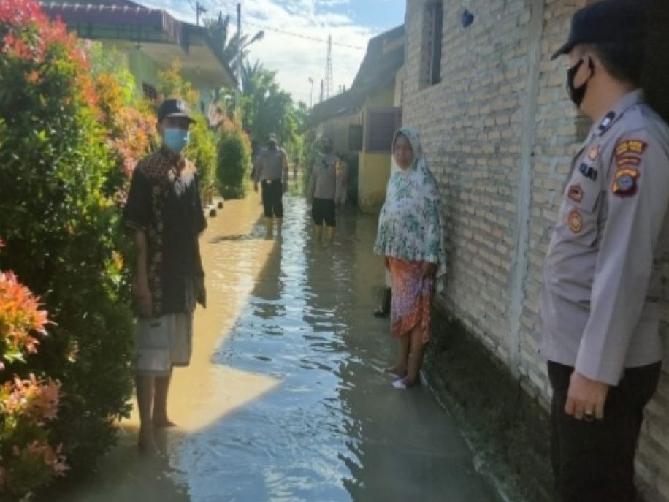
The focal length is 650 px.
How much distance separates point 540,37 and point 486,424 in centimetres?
189

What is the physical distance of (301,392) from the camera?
366 cm

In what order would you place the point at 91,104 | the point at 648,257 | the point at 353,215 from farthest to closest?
the point at 353,215
the point at 91,104
the point at 648,257

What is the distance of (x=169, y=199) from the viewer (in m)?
2.76

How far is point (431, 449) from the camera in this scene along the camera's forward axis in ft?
10.9

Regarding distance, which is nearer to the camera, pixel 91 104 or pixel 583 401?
pixel 583 401

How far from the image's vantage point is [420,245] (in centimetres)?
383

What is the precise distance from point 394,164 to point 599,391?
2.22 m

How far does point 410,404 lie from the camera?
3.77 meters

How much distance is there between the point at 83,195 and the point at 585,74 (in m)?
1.84

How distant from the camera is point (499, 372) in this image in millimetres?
3413

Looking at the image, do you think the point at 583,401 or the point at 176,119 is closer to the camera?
the point at 583,401

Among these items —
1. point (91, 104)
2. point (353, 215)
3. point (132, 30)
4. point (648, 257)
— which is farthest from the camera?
point (353, 215)

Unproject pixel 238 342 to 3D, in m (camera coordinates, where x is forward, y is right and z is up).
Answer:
(3.85, -0.57, -0.54)

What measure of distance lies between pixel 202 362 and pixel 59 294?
1053 mm

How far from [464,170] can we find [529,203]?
927 millimetres

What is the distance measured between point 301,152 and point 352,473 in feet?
9.43

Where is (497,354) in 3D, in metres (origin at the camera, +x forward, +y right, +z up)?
(3.48, 0.86, -0.54)

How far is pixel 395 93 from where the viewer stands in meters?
5.51

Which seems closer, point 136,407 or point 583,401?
point 583,401

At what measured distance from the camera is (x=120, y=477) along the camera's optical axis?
9.01ft

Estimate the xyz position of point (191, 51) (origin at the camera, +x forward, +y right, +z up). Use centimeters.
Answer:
(419, -93, 130)

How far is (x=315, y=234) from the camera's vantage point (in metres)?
4.65
